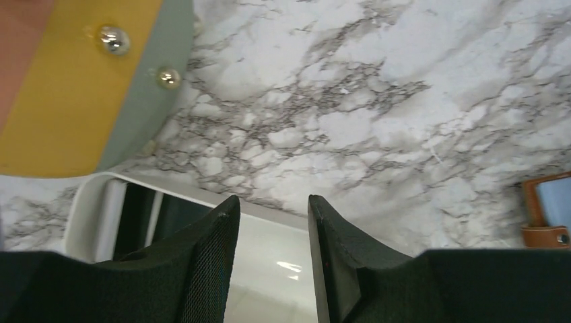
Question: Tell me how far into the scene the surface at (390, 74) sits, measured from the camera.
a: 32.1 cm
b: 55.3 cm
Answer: a

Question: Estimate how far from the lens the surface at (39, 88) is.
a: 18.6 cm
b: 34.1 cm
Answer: a

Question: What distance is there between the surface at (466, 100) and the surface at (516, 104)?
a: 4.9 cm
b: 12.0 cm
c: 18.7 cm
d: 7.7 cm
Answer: a

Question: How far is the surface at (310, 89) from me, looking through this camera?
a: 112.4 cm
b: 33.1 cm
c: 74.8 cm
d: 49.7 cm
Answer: b

